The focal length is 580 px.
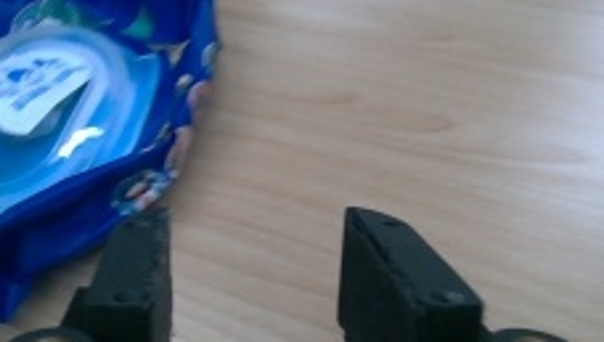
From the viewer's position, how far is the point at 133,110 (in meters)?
0.206

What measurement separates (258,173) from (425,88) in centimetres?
8.8

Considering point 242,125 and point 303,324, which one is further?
point 242,125

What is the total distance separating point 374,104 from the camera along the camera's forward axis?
0.258 m

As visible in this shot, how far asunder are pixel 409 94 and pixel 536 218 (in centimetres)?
8.0

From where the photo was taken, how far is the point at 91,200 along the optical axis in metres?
0.184

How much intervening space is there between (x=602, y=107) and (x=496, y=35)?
63mm

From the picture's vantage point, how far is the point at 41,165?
0.186 meters

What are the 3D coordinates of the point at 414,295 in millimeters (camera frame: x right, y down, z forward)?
(14, 16, 74)

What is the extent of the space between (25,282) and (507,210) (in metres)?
0.166

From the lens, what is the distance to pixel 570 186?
0.731ft

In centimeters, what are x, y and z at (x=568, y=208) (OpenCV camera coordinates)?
(9.1, 1.3, 21.5)

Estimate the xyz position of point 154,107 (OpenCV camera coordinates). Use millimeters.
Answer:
(-54, -23, 209)

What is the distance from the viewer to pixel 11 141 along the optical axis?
19.1 centimetres

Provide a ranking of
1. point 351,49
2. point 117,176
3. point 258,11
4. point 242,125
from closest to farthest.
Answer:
point 117,176, point 242,125, point 351,49, point 258,11

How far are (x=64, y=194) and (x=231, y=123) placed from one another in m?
0.091

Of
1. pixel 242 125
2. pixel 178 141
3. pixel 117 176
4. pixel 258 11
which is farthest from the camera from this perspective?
pixel 258 11

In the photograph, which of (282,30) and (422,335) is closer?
(422,335)

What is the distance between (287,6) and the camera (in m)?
0.321

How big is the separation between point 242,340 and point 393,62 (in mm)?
160

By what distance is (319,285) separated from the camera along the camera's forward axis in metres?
0.189

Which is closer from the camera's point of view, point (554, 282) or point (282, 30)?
point (554, 282)

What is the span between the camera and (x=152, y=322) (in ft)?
0.232
